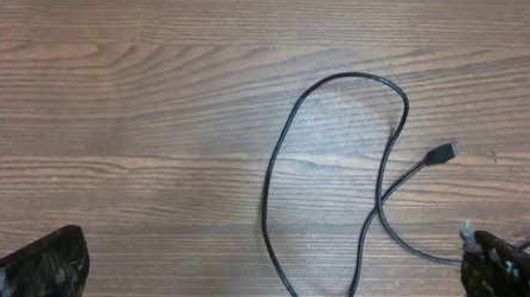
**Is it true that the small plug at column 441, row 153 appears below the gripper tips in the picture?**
No.

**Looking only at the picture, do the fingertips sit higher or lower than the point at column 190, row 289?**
In the picture, the fingertips appear higher than the point at column 190, row 289.

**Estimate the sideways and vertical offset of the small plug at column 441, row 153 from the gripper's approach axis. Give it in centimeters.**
The gripper should go 17.7cm right and 15.2cm down.

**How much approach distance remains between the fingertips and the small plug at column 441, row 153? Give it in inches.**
11.3in forward.

